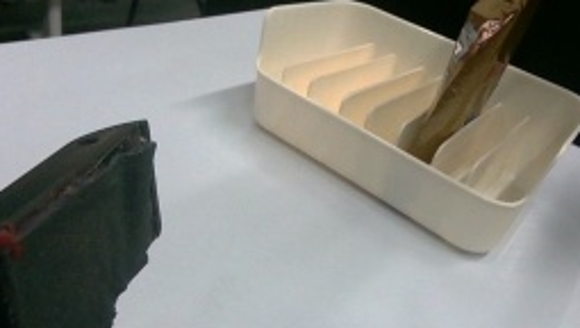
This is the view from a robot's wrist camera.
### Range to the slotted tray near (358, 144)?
About 334 mm.

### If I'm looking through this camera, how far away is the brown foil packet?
About 289 mm.

